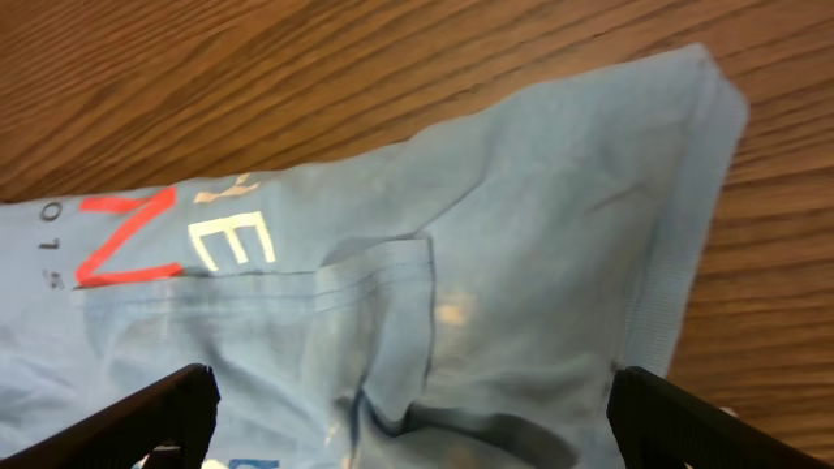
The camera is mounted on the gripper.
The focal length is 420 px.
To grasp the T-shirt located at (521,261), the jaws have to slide right.
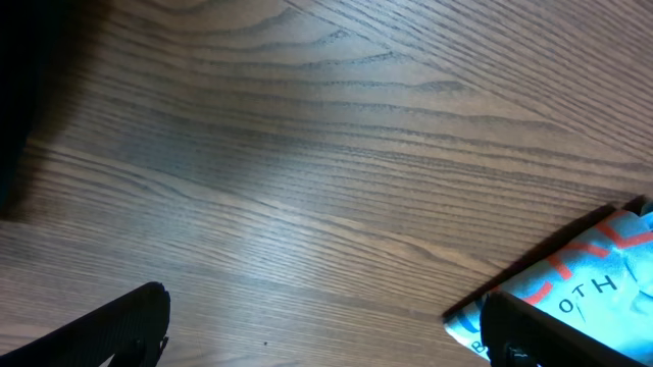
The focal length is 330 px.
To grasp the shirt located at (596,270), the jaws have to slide right.
